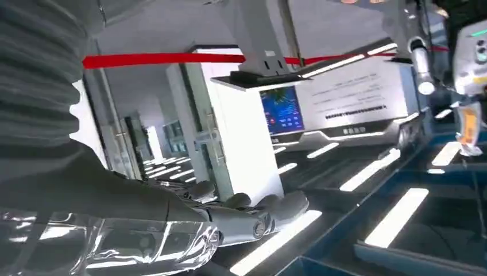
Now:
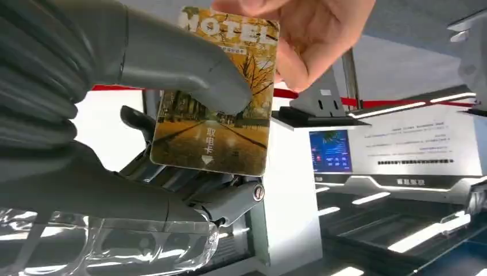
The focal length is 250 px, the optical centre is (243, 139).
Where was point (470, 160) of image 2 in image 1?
[398, 103]
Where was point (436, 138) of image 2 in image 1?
[371, 88]
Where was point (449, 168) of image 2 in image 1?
[383, 113]
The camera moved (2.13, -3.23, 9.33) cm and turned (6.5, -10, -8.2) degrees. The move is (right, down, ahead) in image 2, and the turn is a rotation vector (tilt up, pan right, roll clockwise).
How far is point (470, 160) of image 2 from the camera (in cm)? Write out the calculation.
Match in image 1: (398, 103)
Lens distortion: small
Corrected for the turn = (398, 103) rotated by (-6.5, 10, 8.2) degrees = (467, 157)
Disparity in x = 467 − 470 = -3 px, too small to triangulate
Depth ≈ 402.9 cm
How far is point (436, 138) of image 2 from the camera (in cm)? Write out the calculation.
Match in image 1: (371, 88)
Lens distortion: small
Corrected for the turn = (371, 88) rotated by (-6.5, 10, 8.2) degrees = (435, 137)
Disparity in x = 435 − 436 = -1 px, too small to triangulate
Depth ≈ 438.5 cm
